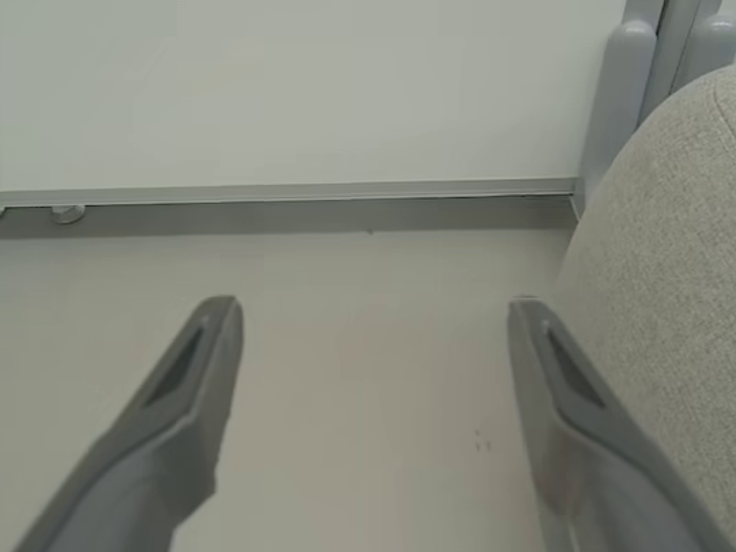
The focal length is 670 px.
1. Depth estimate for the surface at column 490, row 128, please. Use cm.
61.9 cm
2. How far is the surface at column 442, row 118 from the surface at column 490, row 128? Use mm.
46 mm
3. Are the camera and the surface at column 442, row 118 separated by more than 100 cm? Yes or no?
no
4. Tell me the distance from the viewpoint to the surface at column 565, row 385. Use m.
0.090 m
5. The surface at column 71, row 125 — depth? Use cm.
61.5 cm
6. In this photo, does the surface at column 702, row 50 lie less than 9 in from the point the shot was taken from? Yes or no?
no
